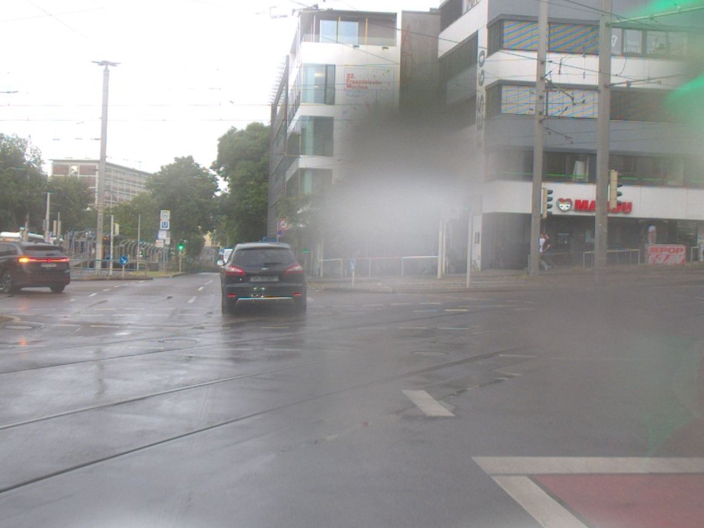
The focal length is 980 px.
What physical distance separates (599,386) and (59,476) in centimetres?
662

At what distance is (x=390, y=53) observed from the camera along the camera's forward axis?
61149 millimetres

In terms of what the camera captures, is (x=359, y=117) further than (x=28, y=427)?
Yes

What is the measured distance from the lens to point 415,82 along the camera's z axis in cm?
6250

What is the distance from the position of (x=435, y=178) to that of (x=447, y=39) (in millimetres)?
8778

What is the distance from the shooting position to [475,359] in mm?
13265

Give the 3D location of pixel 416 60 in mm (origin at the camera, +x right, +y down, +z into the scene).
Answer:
(4060, -12366, 62399)

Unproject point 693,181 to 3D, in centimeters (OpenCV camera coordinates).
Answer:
(1751, -404, 5109)

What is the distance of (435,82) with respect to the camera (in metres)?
62.6

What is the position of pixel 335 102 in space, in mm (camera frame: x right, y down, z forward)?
(-1035, -9599, 60759)

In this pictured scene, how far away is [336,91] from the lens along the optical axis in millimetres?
60726

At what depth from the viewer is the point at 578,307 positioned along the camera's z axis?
70.6 feet

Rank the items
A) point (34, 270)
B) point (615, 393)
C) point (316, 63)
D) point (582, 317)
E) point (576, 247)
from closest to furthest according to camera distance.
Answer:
1. point (615, 393)
2. point (582, 317)
3. point (34, 270)
4. point (576, 247)
5. point (316, 63)

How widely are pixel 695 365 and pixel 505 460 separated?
21.4 ft

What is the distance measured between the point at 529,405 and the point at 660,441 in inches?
71.1

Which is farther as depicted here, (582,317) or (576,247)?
(576,247)

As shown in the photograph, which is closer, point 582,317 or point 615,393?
point 615,393

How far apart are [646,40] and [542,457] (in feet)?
153

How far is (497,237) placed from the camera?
194 ft

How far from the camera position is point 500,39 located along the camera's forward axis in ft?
161

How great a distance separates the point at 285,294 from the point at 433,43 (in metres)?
45.7

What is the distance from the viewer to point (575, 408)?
9624mm

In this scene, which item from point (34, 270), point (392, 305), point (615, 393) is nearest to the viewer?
point (615, 393)
